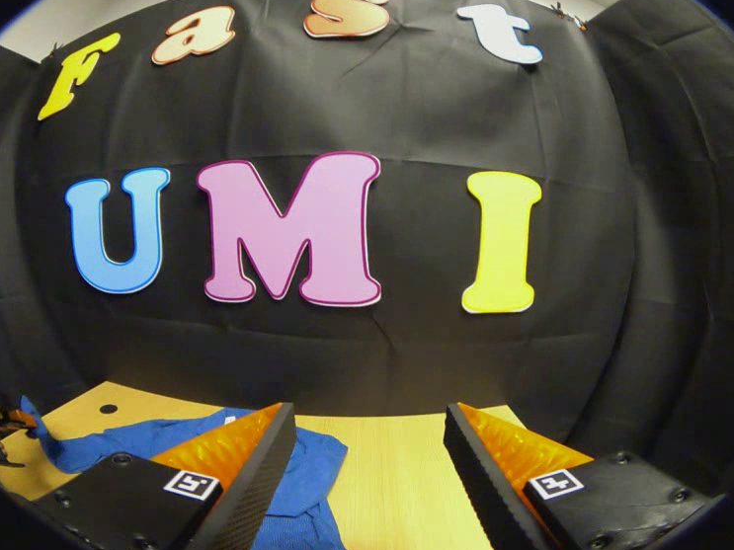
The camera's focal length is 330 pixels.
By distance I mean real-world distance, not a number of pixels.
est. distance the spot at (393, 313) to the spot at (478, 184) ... 33.4 centimetres
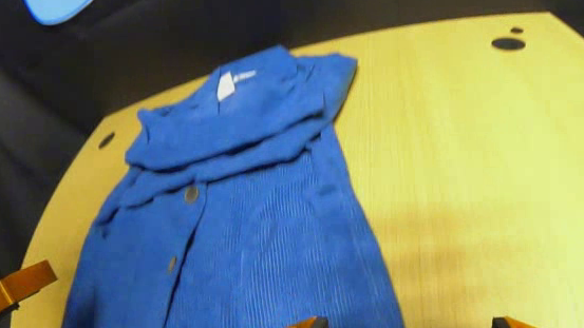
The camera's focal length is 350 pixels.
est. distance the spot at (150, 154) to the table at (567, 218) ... 50.8 centimetres
